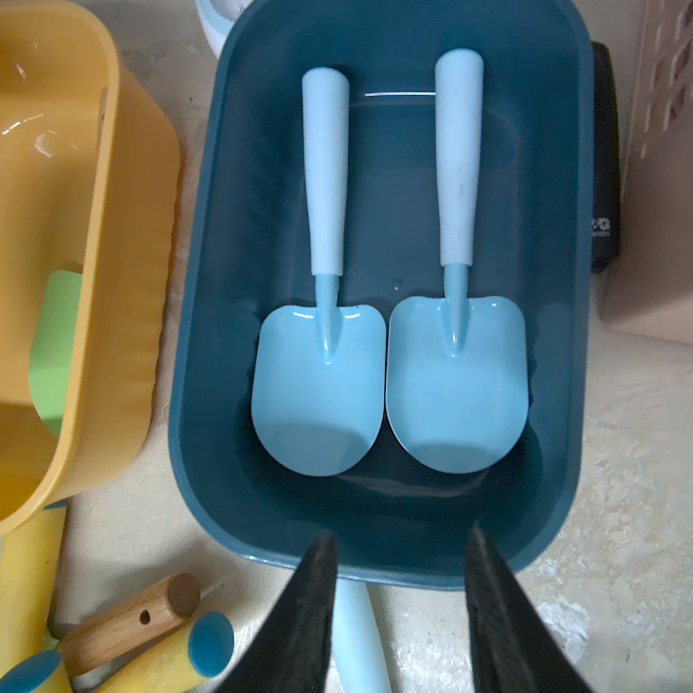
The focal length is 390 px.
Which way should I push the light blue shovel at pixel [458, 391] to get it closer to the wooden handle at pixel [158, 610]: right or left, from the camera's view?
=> Left.
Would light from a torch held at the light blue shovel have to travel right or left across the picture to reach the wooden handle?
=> Left.
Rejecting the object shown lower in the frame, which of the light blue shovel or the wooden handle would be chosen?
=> The light blue shovel.
